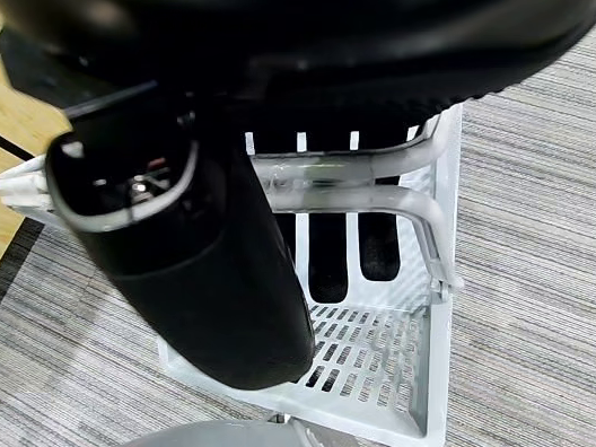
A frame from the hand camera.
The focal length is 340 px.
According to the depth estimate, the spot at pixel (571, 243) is 59.8 cm from the camera.
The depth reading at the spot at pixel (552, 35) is 5.2 cm.
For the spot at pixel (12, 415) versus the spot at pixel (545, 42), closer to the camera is the spot at pixel (545, 42).
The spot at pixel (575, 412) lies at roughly 51.5 cm from the camera.
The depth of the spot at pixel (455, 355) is 56.7 cm.
